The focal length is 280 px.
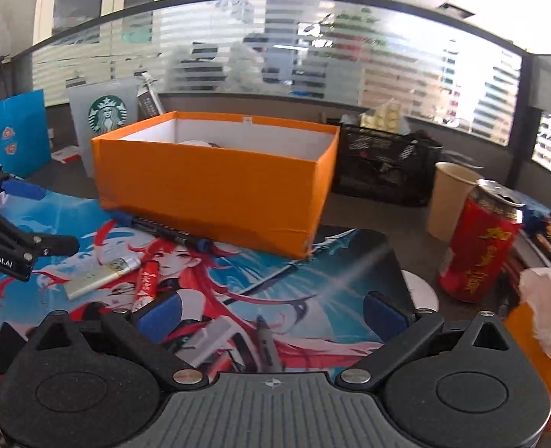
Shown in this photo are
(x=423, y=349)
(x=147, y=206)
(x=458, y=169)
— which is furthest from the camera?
(x=458, y=169)

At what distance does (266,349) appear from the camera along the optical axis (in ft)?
0.613

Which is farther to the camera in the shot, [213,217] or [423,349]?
[213,217]

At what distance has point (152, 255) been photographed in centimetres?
28.2

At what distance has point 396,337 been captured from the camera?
0.072m

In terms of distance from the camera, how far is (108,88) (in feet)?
1.246

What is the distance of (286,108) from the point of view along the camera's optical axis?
51.5 centimetres

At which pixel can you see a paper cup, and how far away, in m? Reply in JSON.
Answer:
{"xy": [451, 201], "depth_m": 0.323}

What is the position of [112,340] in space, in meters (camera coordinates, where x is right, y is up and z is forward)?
(-0.048, -0.035, 0.070)

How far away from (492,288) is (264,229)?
278 mm

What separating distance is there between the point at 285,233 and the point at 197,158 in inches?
4.47

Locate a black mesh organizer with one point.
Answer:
(381, 171)

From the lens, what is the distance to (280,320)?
0.224 m

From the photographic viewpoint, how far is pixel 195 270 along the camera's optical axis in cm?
26.8

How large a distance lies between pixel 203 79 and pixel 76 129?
0.275 m

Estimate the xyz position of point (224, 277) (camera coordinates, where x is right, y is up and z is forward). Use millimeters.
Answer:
(-48, -51, 264)

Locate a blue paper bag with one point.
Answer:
(12, 134)

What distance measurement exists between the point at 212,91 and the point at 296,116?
182mm

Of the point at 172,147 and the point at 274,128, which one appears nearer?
the point at 172,147

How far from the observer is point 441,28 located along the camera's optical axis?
37.2cm
